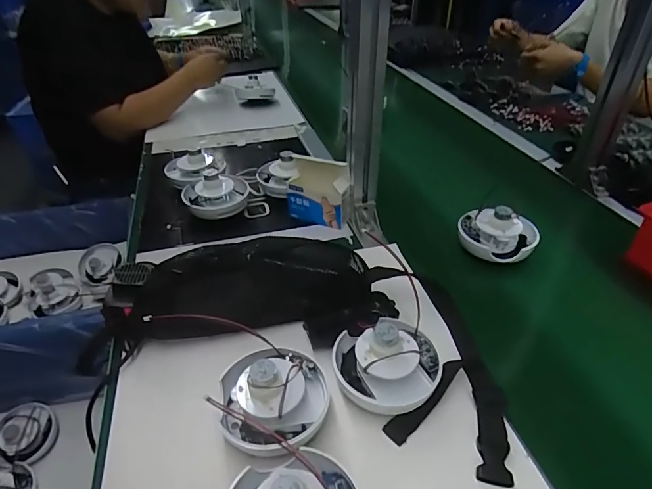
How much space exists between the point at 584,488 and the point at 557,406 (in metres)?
0.13

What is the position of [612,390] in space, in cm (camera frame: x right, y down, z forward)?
(50.5, 25.6, 76.3)

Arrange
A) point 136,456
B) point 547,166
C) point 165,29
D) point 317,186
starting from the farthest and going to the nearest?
1. point 165,29
2. point 547,166
3. point 317,186
4. point 136,456

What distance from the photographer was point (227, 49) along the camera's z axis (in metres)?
1.65

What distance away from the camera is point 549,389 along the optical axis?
2.703ft

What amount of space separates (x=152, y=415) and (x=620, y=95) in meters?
0.83

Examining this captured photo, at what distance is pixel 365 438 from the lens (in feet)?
1.36

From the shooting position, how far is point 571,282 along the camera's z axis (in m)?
0.82

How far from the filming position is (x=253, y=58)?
5.153 ft

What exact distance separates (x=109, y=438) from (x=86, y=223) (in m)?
0.81

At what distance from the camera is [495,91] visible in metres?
1.15

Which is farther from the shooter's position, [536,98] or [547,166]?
[536,98]

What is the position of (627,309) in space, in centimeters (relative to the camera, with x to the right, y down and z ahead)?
(53.0, 11.4, 76.3)

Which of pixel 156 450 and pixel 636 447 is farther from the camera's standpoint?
pixel 636 447

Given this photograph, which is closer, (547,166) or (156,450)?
(156,450)

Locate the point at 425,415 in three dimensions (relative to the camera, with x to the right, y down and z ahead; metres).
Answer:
(0.097, 0.166, 0.421)

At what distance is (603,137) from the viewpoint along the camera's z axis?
74.4 centimetres

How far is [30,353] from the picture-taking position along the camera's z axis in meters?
0.76

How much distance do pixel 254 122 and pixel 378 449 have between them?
3.407 ft

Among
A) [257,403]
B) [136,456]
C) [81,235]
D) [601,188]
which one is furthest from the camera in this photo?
[81,235]

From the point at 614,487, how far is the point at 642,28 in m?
0.72

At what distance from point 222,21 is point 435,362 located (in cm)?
213.5

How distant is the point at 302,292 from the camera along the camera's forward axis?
53.1 centimetres
